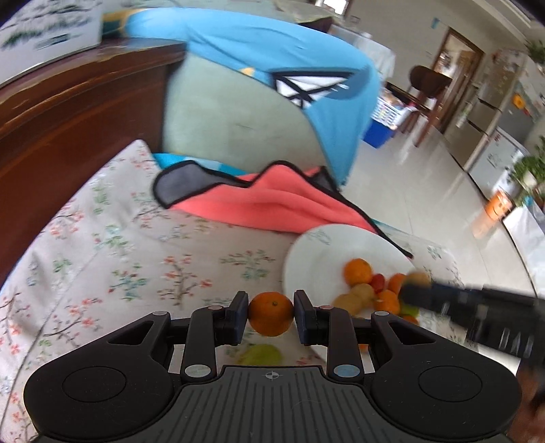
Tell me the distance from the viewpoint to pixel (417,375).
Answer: 0.053 metres or so.
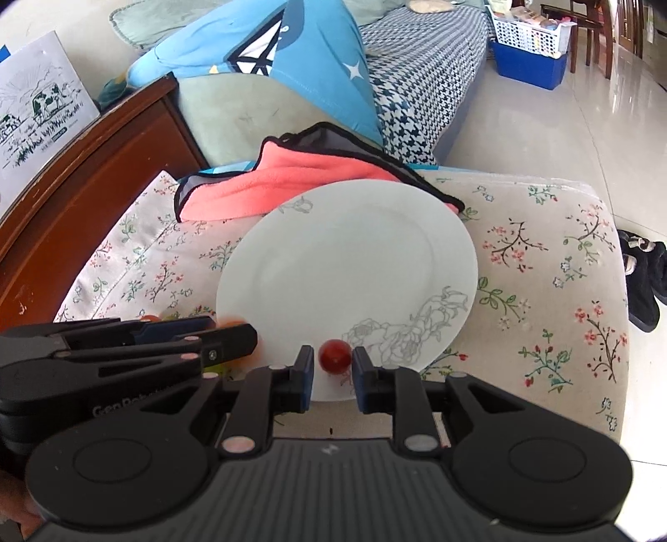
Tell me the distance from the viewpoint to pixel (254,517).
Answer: 0.037 metres or so.
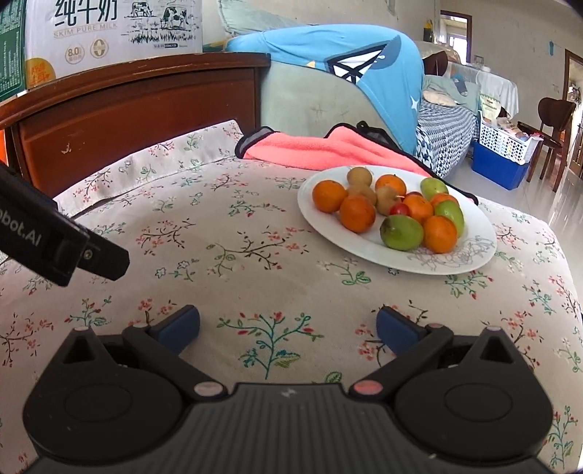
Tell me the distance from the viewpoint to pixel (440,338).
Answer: 0.074 metres or so.
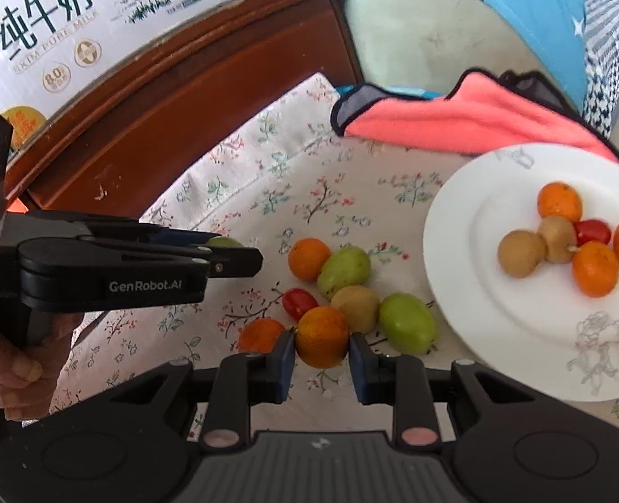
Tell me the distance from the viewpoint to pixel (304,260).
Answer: 0.222 metres or so.
